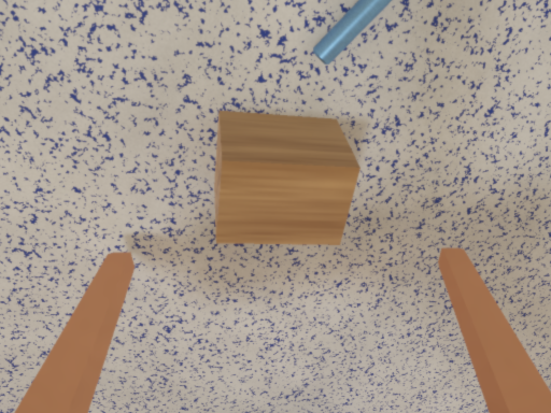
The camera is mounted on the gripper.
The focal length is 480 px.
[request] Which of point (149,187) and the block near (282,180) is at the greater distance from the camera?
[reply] point (149,187)
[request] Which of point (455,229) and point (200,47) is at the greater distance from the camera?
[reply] point (455,229)
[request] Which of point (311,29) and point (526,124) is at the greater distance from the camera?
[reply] point (526,124)
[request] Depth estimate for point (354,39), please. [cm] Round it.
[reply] 15cm
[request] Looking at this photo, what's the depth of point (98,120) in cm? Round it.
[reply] 15cm
